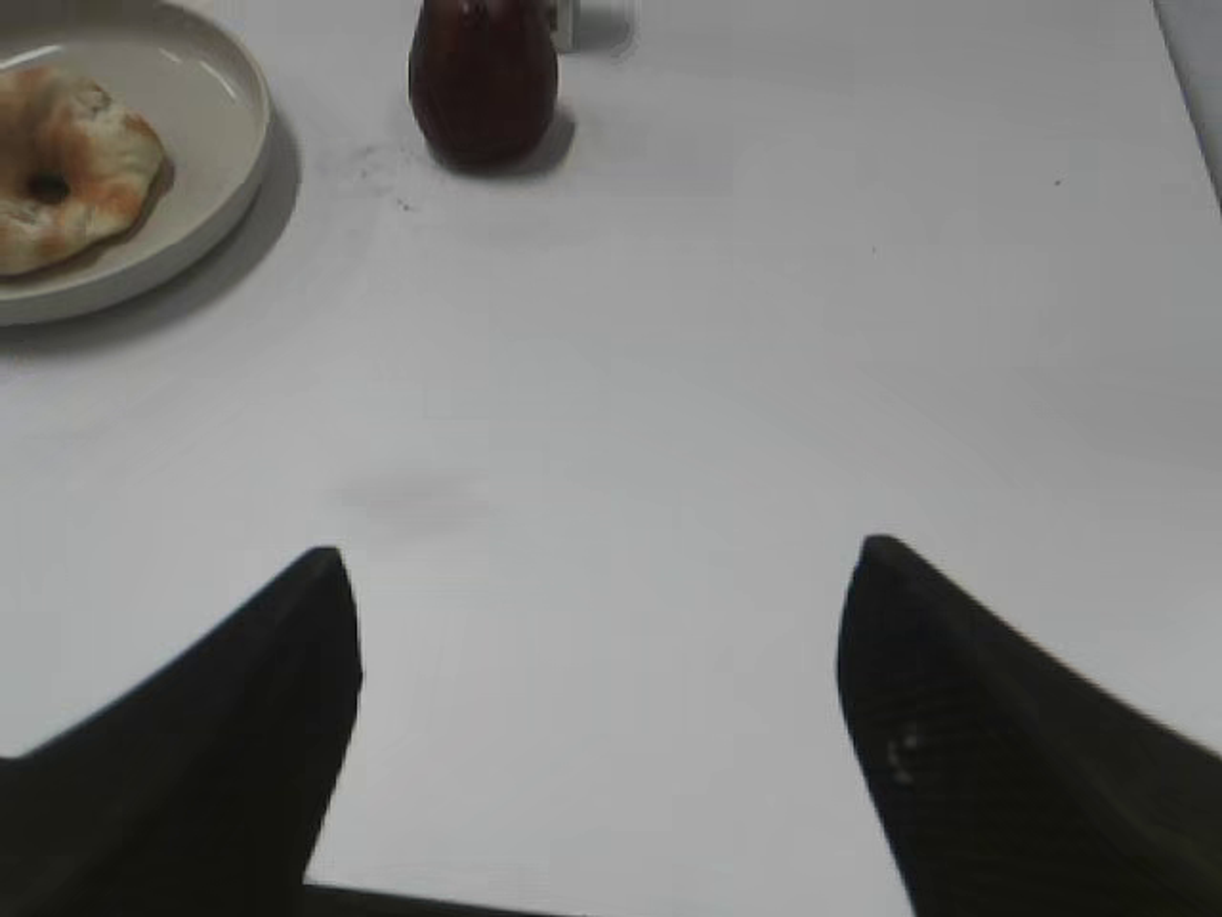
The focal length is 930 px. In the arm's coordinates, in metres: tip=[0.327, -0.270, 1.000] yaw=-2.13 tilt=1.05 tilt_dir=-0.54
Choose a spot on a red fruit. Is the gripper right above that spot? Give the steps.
Red fruit: pixel (484, 79)
Spot straight below the gripper: (617, 910)
Error right in the picture ≈ -0.056 m
Error up in the picture ≈ 0.344 m
Picture right, in the arm's axes = (cos(yaw), sin(yaw)) = (cos(-2.13), sin(-2.13)) = (-0.531, -0.848)
Picture up, in the arm's axes = (-sin(yaw), cos(yaw)) = (0.848, -0.531)
Move = error right × picture right + error up × picture up = -0.056 × (-0.531, -0.848) + 0.344 × (0.848, -0.531) = (0.321, -0.135) m
New position = tip + move = (0.327, -0.270) + (0.321, -0.135) = (0.648, -0.405) m
Length of the move = √(0.321² + (-0.135)²) = 0.348 m
Lined up (within 0.02 m)? 0.348 ≥ 0.02, so no
